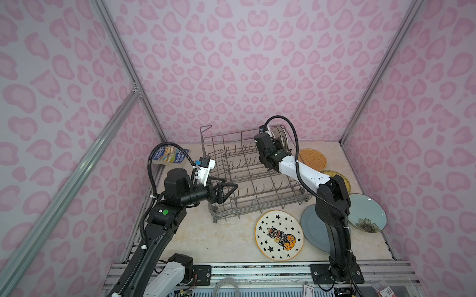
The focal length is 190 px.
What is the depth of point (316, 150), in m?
1.16
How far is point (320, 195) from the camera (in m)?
0.53
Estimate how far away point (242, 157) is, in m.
1.11
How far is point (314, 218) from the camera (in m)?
0.89
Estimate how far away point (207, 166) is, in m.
0.61
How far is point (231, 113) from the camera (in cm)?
110.1
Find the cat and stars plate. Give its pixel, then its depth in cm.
(279, 236), 83.7 cm
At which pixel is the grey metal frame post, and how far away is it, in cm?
(137, 85), 92.0 cm
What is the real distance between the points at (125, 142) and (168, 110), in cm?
30.8
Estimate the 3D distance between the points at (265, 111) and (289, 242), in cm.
70.8
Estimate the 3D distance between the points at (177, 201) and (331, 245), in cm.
53.8
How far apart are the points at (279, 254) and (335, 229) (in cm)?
31.6
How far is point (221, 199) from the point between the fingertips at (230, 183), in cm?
10.1
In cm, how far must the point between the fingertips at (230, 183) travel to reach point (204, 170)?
11.7
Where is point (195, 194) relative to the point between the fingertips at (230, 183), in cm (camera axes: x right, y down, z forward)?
-10.4, 2.5, -9.1
